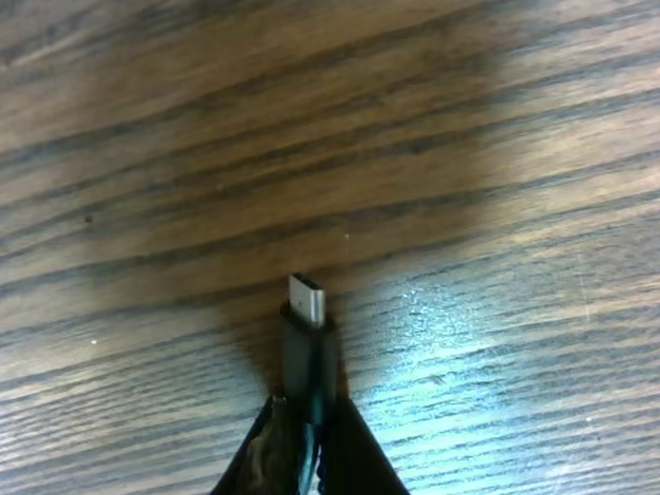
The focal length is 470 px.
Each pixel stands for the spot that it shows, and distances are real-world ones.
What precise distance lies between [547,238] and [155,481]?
0.099 m

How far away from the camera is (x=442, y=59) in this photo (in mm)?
69

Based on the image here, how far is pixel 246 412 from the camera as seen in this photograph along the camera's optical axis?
0.097 metres

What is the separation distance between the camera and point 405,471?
0.345 feet

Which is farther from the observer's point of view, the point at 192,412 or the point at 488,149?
the point at 192,412

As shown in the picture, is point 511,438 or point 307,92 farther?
point 511,438

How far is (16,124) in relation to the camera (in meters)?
0.072

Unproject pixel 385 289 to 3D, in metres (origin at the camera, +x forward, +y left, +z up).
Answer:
(0.085, -0.010, -0.008)

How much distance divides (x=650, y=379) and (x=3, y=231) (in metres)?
0.127

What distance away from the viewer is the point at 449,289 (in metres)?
0.085

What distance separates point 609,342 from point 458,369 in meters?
0.029

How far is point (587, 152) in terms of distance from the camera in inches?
2.95

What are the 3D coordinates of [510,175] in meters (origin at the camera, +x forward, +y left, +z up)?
(0.076, -0.029, 0.012)

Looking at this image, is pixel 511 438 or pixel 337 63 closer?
pixel 337 63

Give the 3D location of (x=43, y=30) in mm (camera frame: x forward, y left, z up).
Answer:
(66, 41, 31)

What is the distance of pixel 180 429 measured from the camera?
0.099 meters

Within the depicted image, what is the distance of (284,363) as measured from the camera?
9.0 cm

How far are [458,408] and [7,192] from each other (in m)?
0.094

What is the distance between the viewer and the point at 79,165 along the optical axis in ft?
0.245

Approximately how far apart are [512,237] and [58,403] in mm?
96

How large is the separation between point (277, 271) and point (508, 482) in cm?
7.5
